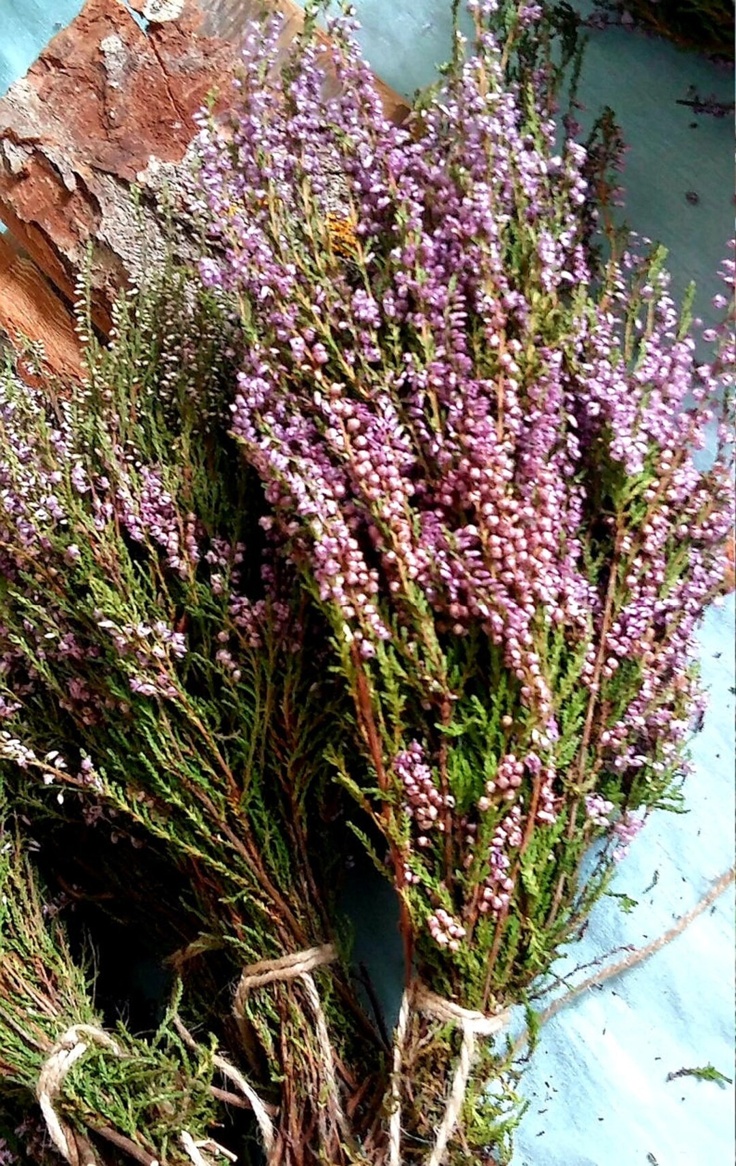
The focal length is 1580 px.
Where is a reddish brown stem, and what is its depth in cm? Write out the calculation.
Location: (386, 805)
Endpoints: (354, 644), (407, 984)
Span in pixels = √((407 - 354)² + (984 - 644)²) = 344 px
True span ≈ 8.5 cm
Distance = focal length · true span / span in pixels = 1580 · 8.5 / 344 = 39.0 cm
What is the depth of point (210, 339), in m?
0.428
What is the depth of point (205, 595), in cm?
41.9
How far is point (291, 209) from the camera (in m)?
0.413
